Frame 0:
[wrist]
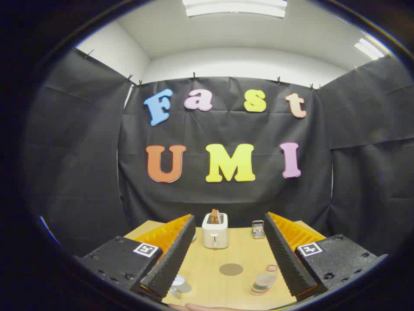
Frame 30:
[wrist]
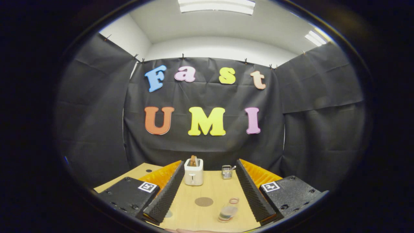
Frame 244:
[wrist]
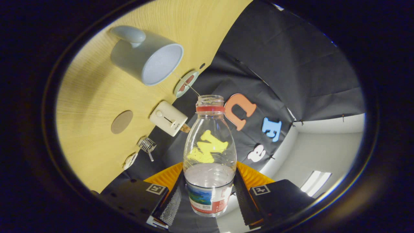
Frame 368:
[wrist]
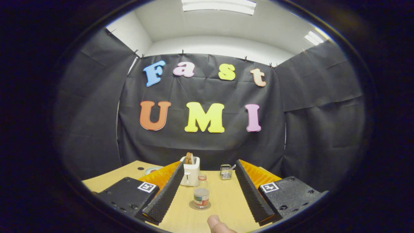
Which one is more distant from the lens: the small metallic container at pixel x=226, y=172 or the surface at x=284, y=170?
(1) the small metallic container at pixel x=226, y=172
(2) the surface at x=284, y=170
2
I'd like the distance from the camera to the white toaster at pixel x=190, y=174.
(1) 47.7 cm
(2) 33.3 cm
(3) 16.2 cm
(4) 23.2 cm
1
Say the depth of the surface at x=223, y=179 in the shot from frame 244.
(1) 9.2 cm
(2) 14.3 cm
1
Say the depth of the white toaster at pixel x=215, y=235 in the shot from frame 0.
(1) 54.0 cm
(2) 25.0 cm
1
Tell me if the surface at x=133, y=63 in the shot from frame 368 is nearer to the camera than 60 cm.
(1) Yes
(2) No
2
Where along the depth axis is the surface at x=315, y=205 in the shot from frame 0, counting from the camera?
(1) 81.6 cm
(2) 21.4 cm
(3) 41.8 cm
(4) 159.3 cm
1
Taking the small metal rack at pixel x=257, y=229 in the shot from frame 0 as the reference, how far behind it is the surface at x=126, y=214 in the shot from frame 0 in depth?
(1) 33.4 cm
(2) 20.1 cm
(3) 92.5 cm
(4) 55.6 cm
1
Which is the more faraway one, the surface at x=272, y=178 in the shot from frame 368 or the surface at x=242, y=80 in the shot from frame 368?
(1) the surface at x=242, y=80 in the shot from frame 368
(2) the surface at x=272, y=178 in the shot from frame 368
1
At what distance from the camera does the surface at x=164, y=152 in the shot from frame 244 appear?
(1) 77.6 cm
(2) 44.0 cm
1
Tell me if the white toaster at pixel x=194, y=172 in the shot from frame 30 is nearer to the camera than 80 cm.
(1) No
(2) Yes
2
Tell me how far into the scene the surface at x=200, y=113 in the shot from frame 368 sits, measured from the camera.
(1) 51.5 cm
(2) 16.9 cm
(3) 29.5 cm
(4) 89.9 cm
4
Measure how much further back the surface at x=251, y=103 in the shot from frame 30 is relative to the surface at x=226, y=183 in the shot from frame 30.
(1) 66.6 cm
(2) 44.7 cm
2
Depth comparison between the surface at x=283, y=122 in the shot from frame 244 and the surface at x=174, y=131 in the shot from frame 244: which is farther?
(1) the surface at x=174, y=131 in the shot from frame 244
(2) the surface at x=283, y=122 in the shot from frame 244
2
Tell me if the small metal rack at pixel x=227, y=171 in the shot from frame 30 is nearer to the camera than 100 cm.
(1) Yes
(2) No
1
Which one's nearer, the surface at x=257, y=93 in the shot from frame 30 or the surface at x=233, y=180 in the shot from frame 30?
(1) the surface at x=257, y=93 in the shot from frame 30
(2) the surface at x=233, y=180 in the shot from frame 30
2
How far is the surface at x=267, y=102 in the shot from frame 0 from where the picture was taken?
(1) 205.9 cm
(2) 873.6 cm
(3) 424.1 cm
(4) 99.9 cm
4
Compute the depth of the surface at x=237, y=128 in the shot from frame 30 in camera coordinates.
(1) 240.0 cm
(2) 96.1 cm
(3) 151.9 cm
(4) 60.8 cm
2
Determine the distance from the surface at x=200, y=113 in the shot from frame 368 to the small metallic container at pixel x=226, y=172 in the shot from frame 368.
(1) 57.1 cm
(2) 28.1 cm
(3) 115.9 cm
1
